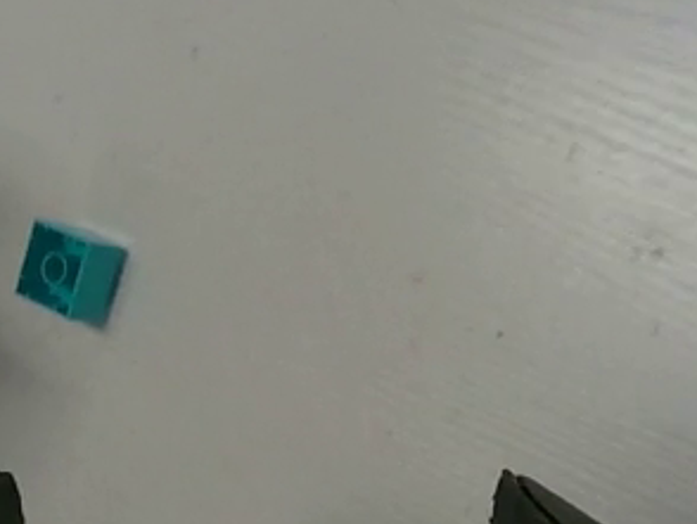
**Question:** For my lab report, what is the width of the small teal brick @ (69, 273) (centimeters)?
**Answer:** It's about 3.9 cm across.

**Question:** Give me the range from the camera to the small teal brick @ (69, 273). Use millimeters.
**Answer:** 361 mm.

